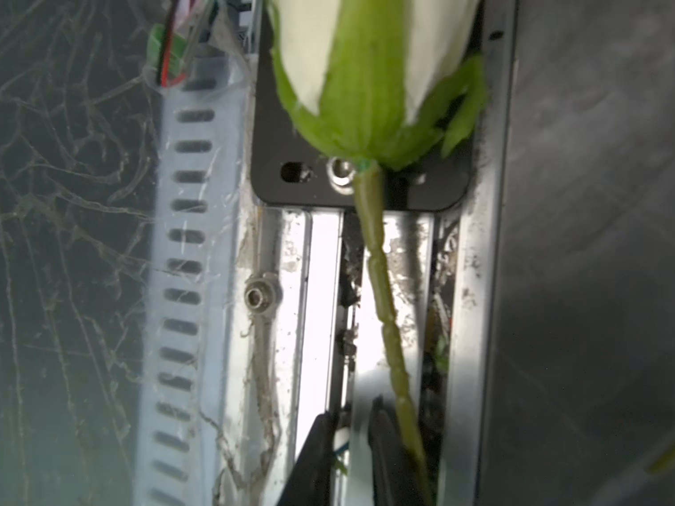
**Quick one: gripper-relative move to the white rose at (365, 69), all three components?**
Right 0.4 cm, then up 9.2 cm, then forward 0.4 cm

